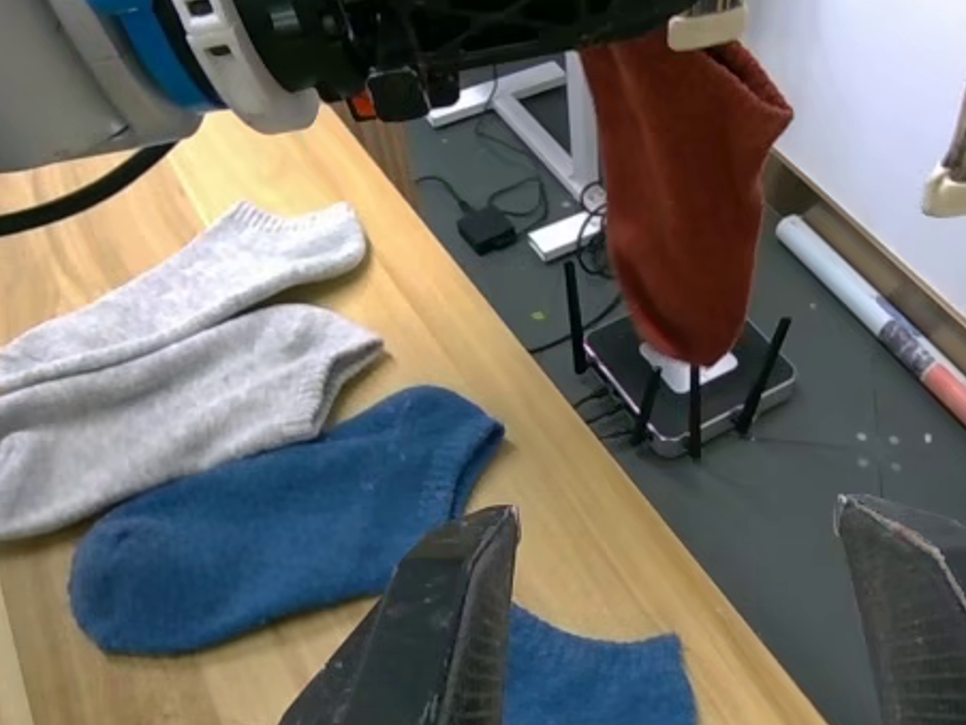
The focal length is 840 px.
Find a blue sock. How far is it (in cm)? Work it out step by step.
Location: (206, 559)
Opposite edges: (75, 616), (495, 451)
Apparent size = sqrt((495 - 75)**2 + (616 - 451)**2) = 451 px
Real size ~ 17.5 cm
Distance from the camera = focal length * real size / apparent size = 840 * 17.5 / 451 = 32.6 cm
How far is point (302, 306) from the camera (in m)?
0.417
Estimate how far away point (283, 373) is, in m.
0.389
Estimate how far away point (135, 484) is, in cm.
35.5
